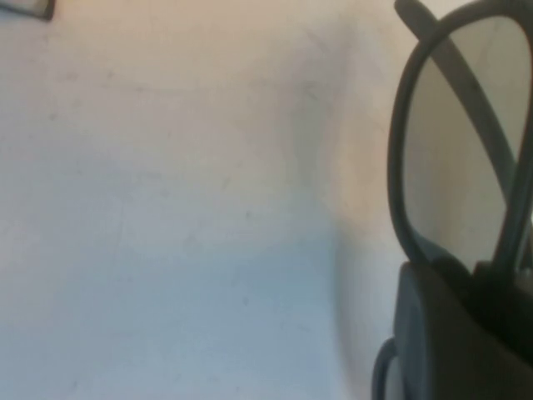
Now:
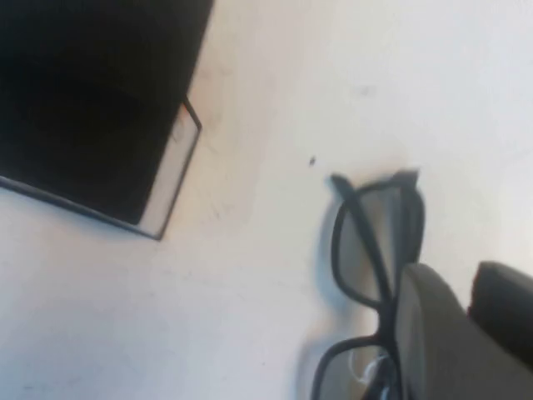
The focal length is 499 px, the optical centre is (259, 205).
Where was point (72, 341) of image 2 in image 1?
out of view
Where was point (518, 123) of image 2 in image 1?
out of view
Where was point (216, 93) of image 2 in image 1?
out of view
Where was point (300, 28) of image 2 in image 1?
out of view
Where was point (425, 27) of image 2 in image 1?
out of view
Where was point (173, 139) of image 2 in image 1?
out of view
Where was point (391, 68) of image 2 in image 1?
out of view
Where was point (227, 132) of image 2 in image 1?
out of view
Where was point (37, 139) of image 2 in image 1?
out of view
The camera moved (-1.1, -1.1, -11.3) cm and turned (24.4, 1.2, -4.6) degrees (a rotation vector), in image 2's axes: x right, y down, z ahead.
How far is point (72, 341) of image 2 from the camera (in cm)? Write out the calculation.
Same point in image 1: out of view, so can't triangulate
Depth by eye ~ 27.8 cm
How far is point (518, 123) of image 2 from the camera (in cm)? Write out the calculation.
Same point in image 1: out of view, so can't triangulate
Depth by eye ~ 27.6 cm
